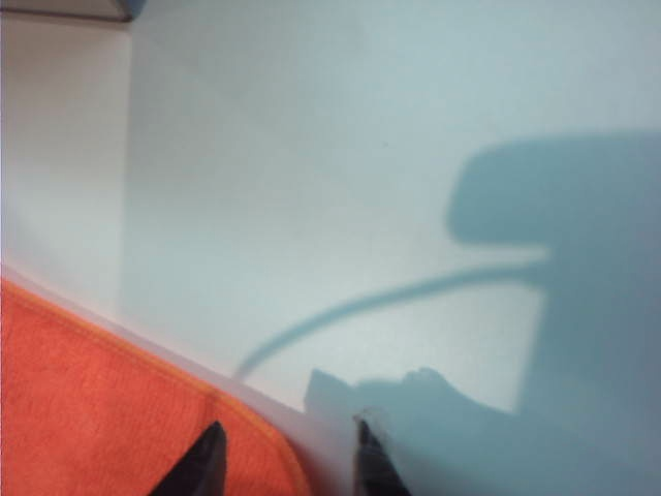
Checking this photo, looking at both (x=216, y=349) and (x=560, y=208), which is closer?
(x=560, y=208)

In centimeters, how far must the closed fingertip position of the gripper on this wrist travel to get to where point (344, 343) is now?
3.9

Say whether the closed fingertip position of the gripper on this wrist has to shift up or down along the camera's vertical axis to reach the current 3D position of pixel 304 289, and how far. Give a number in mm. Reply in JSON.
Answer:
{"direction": "up", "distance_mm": 24}

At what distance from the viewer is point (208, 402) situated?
140mm

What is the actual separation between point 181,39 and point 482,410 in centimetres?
14.7

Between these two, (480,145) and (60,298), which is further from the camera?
(60,298)

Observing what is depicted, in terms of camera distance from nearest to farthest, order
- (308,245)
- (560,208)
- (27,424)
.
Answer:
1. (560,208)
2. (308,245)
3. (27,424)

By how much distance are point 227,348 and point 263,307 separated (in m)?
0.017

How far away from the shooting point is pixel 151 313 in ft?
0.502

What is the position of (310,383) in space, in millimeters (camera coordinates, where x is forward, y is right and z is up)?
(135, -7, -39)

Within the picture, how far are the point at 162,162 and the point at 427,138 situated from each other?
0.284 feet

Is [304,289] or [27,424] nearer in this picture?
[304,289]

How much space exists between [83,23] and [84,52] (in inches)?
0.44

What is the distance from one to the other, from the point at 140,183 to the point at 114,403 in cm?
7.2

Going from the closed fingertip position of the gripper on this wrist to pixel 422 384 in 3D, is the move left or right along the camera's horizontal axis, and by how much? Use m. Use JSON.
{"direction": "right", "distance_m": 0.032}

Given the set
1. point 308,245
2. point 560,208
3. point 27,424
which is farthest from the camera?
point 27,424

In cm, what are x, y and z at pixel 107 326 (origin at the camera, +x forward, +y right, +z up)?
(15.8, -7.6, -2.7)

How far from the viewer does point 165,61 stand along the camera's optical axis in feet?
0.520

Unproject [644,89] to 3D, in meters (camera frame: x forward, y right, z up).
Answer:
(0.113, 0.074, 0.038)

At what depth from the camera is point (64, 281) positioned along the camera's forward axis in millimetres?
165

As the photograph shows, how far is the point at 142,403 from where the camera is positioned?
0.148 meters

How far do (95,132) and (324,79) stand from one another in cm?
8.6

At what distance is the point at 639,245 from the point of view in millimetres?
111

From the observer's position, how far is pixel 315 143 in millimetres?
139

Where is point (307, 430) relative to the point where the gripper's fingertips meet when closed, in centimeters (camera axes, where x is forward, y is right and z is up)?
(3.8, 0.1, -1.5)

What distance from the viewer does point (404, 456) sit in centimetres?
12.5

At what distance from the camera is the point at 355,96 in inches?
5.37
